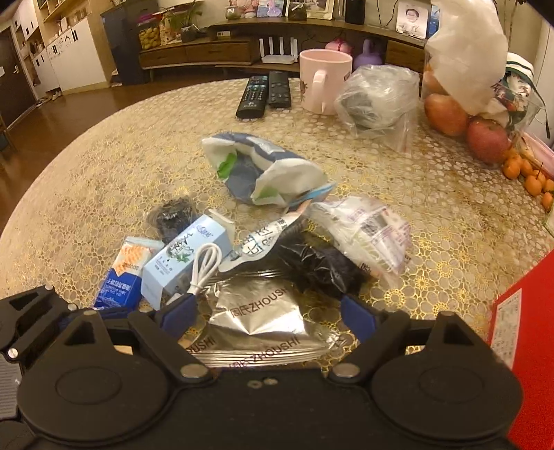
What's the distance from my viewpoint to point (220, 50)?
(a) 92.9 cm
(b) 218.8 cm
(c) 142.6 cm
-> c
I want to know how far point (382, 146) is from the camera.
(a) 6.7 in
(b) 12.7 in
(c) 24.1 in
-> b
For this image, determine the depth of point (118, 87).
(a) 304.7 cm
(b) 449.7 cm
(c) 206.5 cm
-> c
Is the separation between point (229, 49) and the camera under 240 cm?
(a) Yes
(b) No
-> a
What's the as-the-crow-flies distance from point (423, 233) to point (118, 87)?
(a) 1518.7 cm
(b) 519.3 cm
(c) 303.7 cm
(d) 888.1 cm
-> c
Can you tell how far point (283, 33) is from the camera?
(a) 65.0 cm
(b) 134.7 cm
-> b
